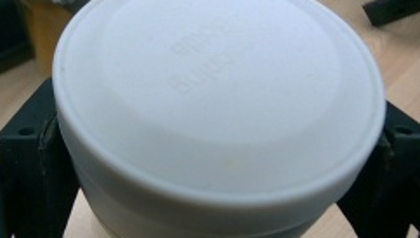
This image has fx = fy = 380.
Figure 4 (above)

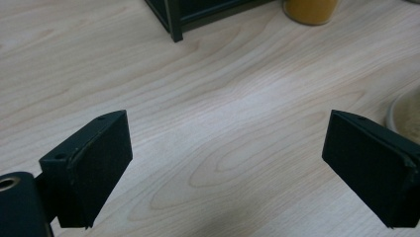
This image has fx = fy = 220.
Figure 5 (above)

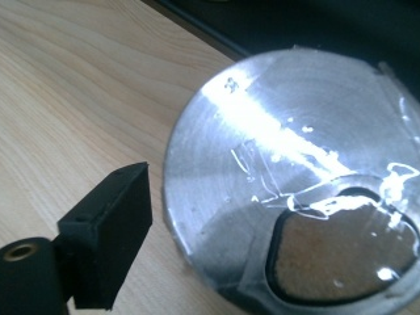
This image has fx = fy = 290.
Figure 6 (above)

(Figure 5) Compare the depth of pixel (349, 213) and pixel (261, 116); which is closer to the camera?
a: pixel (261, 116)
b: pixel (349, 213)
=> b: pixel (349, 213)
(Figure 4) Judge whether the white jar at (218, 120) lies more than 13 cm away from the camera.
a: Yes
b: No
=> b: No
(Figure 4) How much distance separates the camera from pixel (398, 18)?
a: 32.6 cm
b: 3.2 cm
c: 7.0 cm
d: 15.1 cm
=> a: 32.6 cm
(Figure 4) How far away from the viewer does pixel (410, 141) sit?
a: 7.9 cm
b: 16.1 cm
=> a: 7.9 cm
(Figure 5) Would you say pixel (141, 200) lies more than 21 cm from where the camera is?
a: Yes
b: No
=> b: No
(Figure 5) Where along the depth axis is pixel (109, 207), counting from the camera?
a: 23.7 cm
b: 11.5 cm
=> b: 11.5 cm
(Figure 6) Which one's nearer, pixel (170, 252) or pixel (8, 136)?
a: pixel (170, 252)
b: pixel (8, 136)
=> a: pixel (170, 252)
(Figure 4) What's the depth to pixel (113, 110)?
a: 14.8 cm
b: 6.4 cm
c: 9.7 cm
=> b: 6.4 cm
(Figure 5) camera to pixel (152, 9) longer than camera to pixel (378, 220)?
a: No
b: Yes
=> b: Yes
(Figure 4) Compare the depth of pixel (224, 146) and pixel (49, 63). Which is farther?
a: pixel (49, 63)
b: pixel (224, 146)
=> a: pixel (49, 63)
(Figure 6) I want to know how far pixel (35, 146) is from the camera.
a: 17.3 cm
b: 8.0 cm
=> a: 17.3 cm
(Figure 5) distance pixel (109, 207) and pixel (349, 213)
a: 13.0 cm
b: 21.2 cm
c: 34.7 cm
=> a: 13.0 cm
